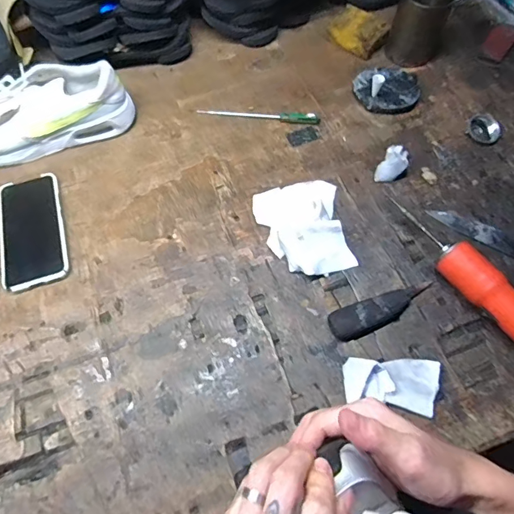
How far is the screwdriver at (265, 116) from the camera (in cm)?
64.7
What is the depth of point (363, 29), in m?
0.70
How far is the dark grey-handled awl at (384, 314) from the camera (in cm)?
48.4
